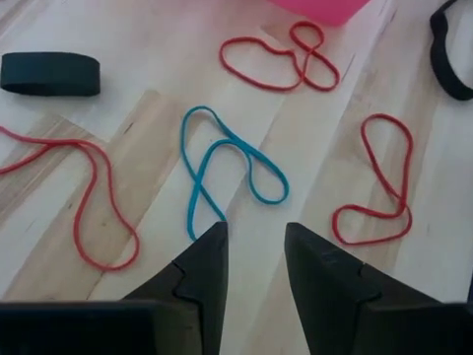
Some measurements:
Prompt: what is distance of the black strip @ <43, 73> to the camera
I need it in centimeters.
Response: 18.7 centimeters

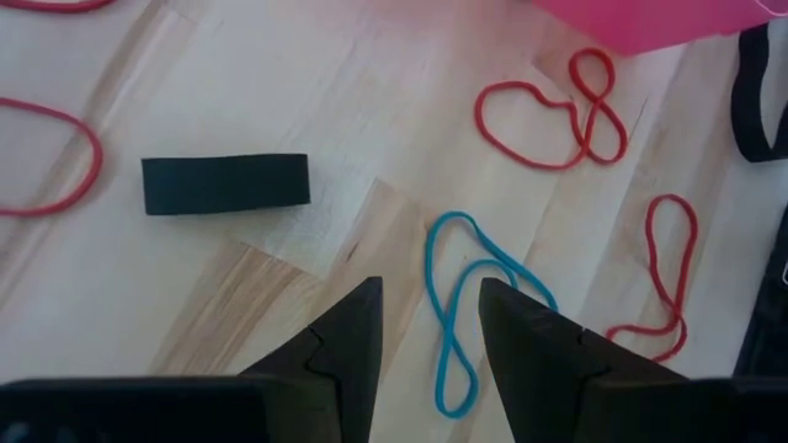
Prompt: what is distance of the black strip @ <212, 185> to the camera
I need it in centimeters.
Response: 13.4 centimeters

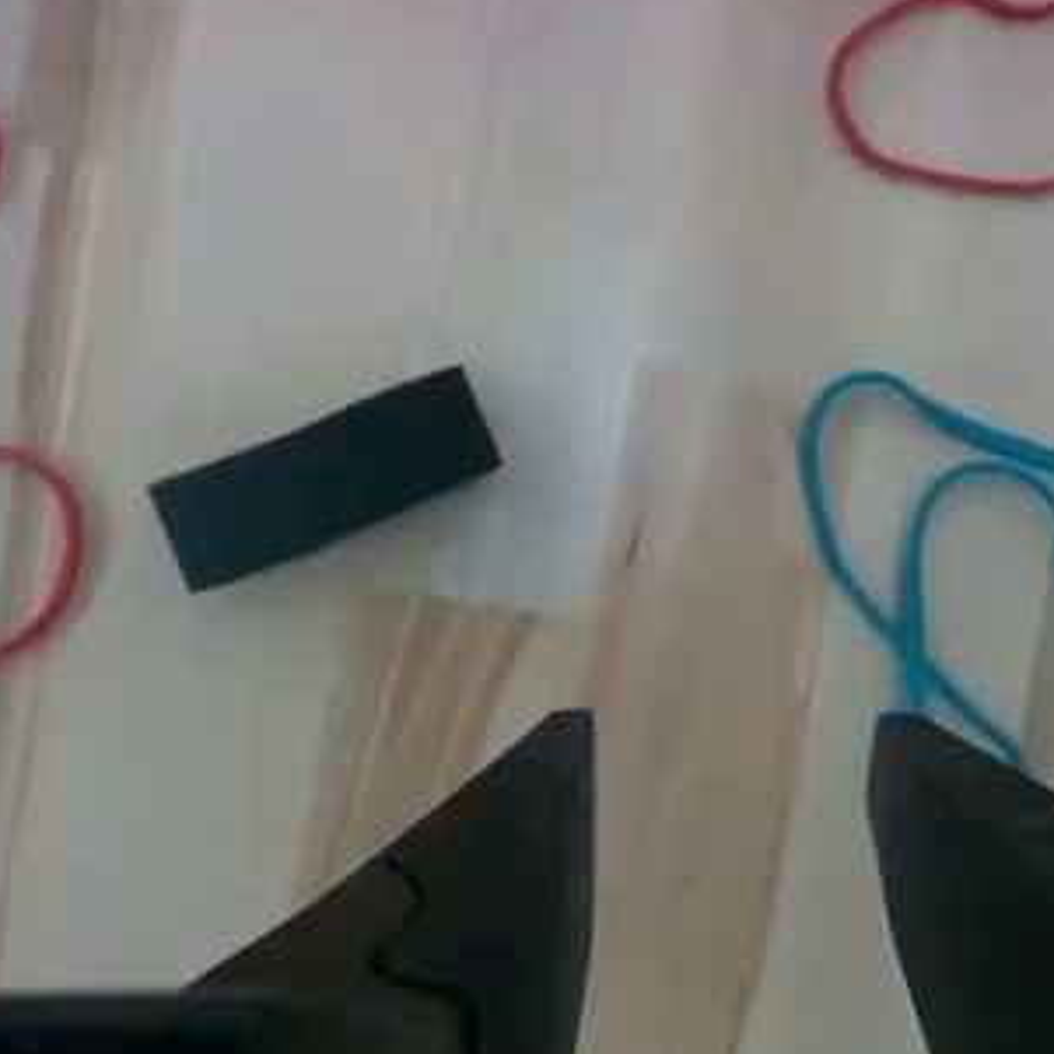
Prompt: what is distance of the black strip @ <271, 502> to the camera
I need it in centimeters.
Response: 18.1 centimeters

